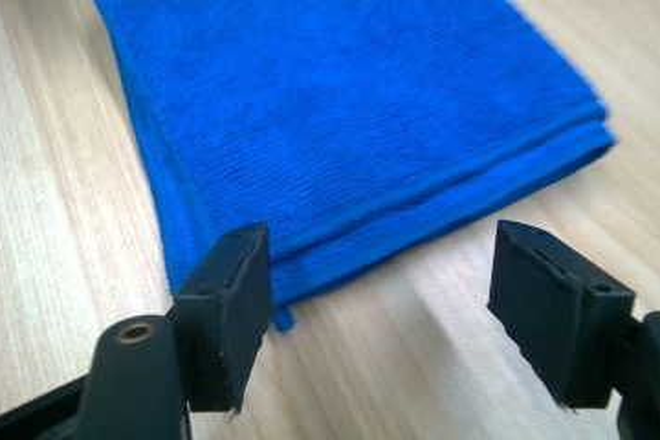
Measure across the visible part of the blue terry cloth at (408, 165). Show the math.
True size ≈ 15.2 cm
Endpoints: (145, 165), (582, 165)
Apparent size = 582 - 145 = 437 px
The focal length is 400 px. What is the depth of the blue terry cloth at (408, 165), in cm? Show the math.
Distance from the camera = focal length × true size / apparent size = 400 × 15.2 / 437 = 13.9 cm
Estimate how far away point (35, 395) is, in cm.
10.6
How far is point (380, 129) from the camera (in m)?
0.140
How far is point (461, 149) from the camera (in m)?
0.137
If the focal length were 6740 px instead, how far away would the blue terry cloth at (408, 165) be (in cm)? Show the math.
Distance from the camera = focal length × true size / apparent size = 6740 × 15.2 / 437 = 234.4 cm
